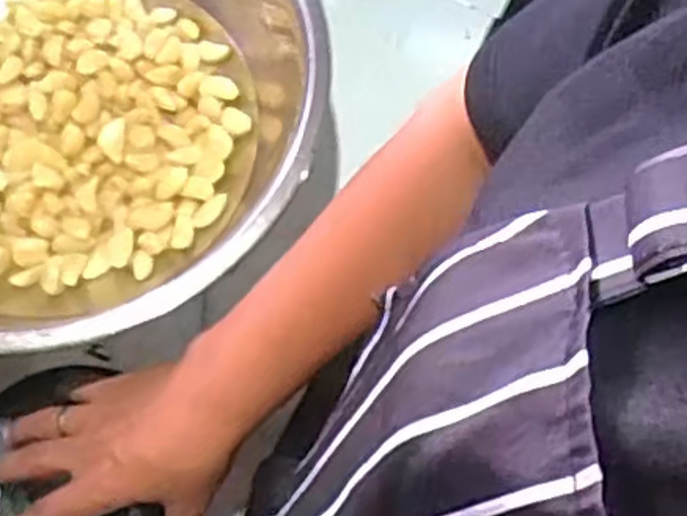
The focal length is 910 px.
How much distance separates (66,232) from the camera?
60.2 cm

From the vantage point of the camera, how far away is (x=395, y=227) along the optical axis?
42.7 cm

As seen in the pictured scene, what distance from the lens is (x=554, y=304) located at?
0.714 ft

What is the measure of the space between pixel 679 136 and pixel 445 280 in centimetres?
7.1

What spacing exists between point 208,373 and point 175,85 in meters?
0.243

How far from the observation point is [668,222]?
0.197 metres

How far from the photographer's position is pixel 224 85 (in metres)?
0.632

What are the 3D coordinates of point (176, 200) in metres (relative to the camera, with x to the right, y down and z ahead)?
(-0.113, -0.039, 0.604)

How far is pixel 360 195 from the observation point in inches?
16.76

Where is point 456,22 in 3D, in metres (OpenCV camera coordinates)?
(0.089, -0.187, 0.717)

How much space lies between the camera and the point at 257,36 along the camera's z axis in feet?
2.153

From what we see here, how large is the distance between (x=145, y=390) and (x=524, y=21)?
0.899 feet

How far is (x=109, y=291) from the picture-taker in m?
0.581

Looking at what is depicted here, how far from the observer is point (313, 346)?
0.459 meters

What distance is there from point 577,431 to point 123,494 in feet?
1.134

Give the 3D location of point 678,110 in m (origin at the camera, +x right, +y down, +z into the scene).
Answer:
(0.080, -0.036, 0.221)
